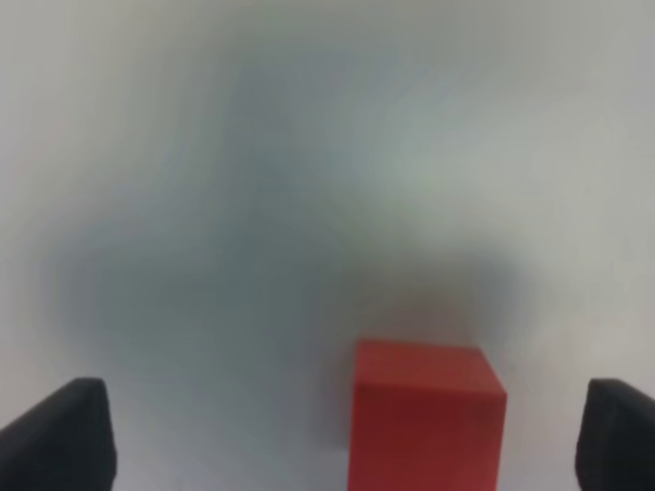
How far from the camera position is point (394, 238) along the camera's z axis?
0.653ft

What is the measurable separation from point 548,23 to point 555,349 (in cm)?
10.1

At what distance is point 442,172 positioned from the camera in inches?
7.65

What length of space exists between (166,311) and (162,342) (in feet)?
0.037

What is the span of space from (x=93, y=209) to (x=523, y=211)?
0.454ft

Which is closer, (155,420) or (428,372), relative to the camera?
(428,372)

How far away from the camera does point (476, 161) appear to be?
0.634 feet

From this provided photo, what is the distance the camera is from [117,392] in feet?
0.709

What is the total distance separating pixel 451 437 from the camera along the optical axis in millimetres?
172

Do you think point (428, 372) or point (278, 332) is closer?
point (428, 372)

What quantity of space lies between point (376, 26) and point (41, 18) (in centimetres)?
10.3

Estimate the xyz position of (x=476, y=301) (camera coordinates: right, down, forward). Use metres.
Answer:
(0.046, 0.017, 0.201)

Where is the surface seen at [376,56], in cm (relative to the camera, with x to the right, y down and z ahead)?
(1.3, -5.9, 18.9)

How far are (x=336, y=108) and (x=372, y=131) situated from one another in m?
0.013

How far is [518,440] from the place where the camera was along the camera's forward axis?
0.210m

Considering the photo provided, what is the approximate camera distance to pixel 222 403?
21.6 centimetres

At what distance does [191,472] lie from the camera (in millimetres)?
220

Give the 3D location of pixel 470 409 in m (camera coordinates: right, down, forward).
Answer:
(0.038, 0.044, 0.171)

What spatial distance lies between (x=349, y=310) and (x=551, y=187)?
0.244 ft

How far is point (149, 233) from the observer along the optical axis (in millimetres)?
206

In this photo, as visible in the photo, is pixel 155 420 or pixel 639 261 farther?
pixel 155 420
